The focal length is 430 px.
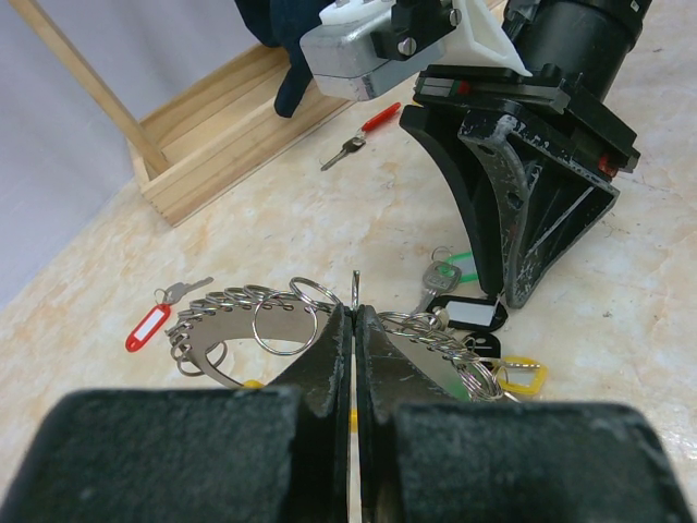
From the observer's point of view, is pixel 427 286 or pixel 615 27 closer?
pixel 615 27

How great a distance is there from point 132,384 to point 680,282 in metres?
0.376

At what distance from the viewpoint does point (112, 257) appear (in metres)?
0.484

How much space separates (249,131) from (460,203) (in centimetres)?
30.3

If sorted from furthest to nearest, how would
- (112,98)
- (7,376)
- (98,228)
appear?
(98,228), (112,98), (7,376)

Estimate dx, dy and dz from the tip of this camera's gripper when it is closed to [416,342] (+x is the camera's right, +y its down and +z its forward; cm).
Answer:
(2.3, 1.2, 1.6)

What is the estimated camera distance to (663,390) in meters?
0.193

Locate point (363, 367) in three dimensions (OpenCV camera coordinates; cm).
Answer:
(0.2, 2.3, 9.3)

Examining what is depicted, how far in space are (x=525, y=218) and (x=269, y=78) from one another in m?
0.552

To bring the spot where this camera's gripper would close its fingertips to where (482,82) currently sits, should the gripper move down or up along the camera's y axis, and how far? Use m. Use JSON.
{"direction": "up", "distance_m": 0.092}

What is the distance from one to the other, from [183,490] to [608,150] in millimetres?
220

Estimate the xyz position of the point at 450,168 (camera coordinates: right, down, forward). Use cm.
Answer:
(4.8, -4.6, 21.1)

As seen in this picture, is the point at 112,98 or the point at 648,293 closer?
the point at 648,293

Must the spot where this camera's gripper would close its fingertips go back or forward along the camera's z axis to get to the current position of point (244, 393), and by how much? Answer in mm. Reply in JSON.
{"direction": "back", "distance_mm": 115}

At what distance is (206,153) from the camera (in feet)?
1.458

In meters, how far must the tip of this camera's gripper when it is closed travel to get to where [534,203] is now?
0.111

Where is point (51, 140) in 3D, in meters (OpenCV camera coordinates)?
(-0.389, -0.157, 0.541)

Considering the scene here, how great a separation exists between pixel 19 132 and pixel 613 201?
63.2 cm

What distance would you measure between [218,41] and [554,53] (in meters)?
0.687

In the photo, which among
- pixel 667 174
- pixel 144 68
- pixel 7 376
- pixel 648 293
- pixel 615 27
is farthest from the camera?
pixel 144 68

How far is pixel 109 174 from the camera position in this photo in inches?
23.60

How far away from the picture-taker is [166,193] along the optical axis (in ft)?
1.464

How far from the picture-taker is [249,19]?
0.534 m

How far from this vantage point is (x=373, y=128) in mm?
441

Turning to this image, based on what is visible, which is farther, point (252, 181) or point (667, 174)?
point (252, 181)

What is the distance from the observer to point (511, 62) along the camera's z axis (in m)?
0.157

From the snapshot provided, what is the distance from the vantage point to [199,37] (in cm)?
69.0
